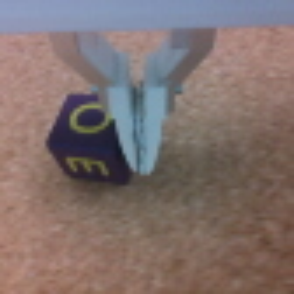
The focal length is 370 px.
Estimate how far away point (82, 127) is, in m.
0.173
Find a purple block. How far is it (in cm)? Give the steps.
Pixel: (85, 141)
Opposite edges: (64, 109), (108, 180)
Size in the image = √((108 − 64)² + (180 − 109)²) = 84 px
Actual size ≈ 4.2 cm
Depth = focal length × actual size ÷ size in the image = 370 × 4.2 ÷ 84 = 18.5 cm
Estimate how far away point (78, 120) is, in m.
0.176
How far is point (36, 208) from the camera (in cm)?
20.0
